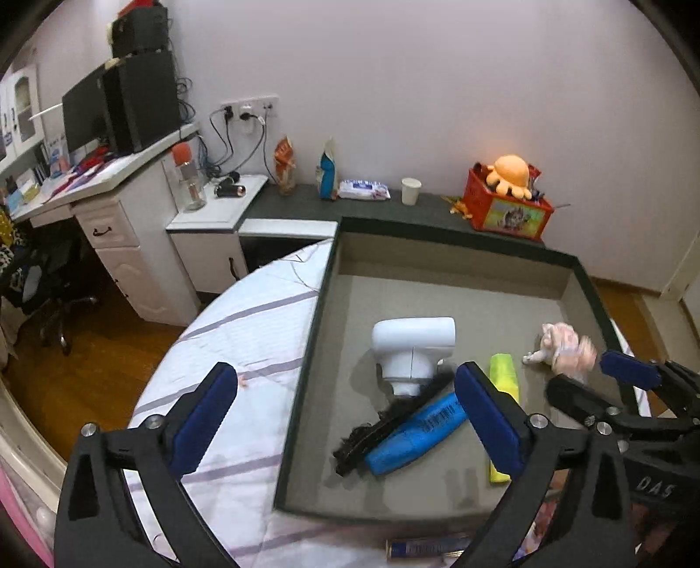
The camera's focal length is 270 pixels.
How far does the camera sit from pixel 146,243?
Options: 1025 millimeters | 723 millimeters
723 millimeters
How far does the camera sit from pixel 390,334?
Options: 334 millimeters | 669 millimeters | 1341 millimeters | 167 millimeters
167 millimeters
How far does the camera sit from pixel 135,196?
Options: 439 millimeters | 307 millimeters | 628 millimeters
628 millimeters
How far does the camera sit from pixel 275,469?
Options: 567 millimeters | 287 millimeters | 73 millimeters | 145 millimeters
145 millimeters
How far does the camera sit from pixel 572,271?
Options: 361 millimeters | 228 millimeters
228 millimeters
